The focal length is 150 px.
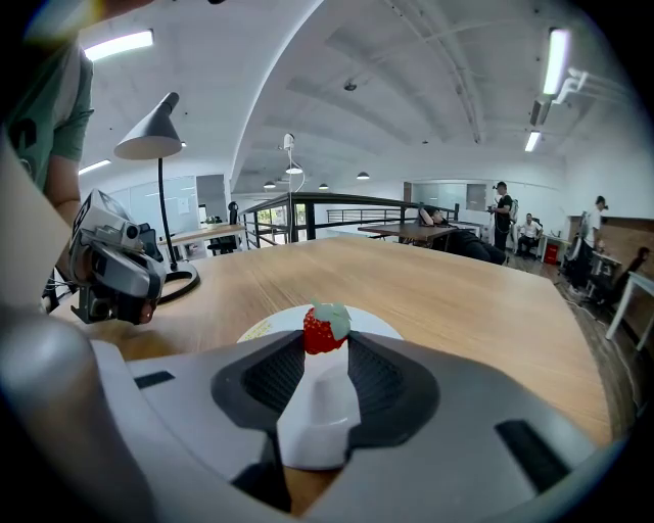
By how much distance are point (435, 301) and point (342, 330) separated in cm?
17.1

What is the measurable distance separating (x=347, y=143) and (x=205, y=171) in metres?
4.93

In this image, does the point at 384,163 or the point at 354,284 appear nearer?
the point at 354,284

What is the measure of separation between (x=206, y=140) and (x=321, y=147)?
400.3cm

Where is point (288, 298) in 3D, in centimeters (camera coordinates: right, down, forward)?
(-5.7, 6.2, 22.1)

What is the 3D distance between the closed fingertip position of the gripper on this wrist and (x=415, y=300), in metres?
0.16

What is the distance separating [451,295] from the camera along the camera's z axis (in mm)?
196

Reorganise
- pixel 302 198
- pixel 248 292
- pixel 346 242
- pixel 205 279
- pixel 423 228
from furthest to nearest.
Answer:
pixel 423 228
pixel 302 198
pixel 346 242
pixel 205 279
pixel 248 292

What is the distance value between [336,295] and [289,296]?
0.233ft

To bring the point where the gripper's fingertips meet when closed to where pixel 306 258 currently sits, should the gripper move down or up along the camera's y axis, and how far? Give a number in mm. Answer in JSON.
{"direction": "up", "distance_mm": 48}

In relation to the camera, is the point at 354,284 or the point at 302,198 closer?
the point at 354,284

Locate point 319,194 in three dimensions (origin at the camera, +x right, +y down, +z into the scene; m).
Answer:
(-0.057, -0.459, 1.080)

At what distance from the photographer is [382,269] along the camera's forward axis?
318 mm

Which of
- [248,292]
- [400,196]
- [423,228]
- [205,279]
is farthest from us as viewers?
[400,196]

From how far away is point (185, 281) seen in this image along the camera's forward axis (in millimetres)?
270

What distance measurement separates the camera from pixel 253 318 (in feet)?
0.58

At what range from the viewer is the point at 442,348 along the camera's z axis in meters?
0.12

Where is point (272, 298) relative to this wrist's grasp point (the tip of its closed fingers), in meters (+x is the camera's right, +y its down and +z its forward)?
(-0.076, 0.010, 0.115)

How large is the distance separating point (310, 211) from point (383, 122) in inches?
182.48

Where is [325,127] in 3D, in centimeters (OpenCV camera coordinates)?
(-5.0, -392.8, 383.7)

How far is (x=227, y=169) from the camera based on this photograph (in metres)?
3.89

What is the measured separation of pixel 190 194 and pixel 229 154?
1.68 meters

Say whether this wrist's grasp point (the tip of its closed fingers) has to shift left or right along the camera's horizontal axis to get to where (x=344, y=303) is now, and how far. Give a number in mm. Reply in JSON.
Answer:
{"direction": "right", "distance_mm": 31}

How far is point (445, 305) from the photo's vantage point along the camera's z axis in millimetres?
176

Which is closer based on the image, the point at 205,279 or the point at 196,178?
the point at 205,279

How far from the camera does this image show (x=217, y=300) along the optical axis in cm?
21.2

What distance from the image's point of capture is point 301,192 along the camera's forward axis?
997mm
